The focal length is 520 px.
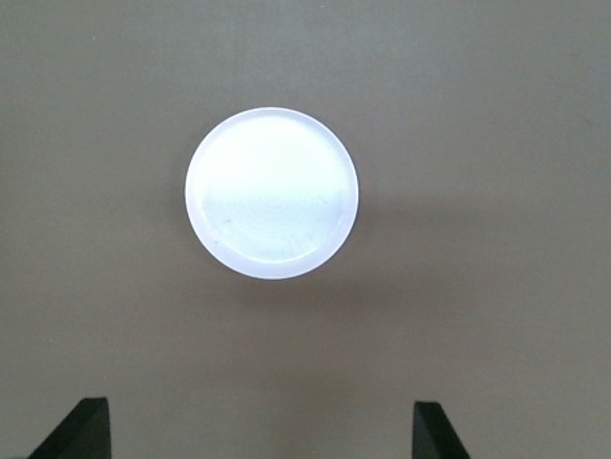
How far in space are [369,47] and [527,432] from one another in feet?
1.608

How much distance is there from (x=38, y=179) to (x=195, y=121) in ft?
0.625

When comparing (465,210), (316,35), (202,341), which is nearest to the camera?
(316,35)

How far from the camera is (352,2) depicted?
0.526m

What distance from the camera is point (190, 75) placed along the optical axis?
21.40 inches

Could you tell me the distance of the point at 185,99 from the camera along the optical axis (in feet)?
1.801

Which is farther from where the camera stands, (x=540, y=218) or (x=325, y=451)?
(x=325, y=451)

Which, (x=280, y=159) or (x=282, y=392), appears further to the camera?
(x=282, y=392)

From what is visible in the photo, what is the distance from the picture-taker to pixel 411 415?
626 millimetres

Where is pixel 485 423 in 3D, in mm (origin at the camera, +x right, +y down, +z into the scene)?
(218, 235, 627)

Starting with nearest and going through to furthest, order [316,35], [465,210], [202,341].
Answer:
[316,35]
[465,210]
[202,341]

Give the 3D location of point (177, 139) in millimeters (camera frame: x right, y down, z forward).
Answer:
(-139, -97, 558)

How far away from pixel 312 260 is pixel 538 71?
311 millimetres

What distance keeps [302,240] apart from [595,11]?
38.4 cm

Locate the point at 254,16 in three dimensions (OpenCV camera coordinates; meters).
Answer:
(-0.052, -0.219, 0.530)

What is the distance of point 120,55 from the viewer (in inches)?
21.23

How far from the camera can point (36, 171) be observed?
1.861 feet

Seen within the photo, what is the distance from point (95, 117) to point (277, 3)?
22.8cm

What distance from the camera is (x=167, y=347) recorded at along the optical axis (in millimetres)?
611

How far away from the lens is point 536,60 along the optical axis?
21.13 inches

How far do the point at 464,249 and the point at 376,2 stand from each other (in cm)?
28.1

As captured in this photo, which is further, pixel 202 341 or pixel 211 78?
pixel 202 341

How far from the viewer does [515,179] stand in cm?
56.4
